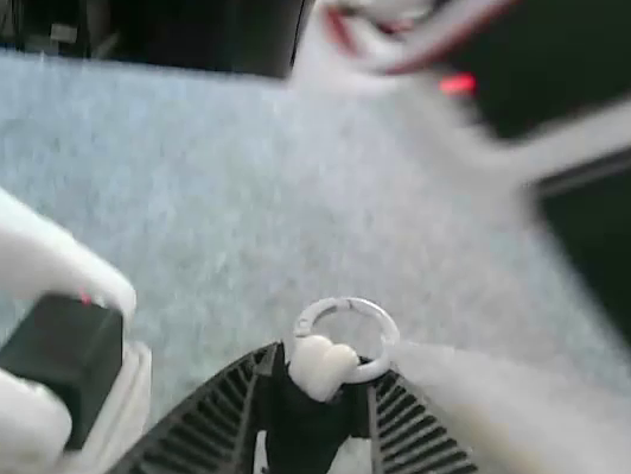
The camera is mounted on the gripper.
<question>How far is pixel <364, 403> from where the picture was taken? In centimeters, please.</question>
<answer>Roughly 11.3 cm</answer>
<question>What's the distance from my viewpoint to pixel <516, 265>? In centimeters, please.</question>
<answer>Roughly 42.6 cm</answer>
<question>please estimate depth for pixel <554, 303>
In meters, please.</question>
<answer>Roughly 0.401 m</answer>
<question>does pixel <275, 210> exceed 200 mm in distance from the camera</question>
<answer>Yes</answer>
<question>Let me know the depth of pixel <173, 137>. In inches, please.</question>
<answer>Roughly 18.4 in</answer>
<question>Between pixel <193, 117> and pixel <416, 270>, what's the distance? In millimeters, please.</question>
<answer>Roughly 251 mm</answer>
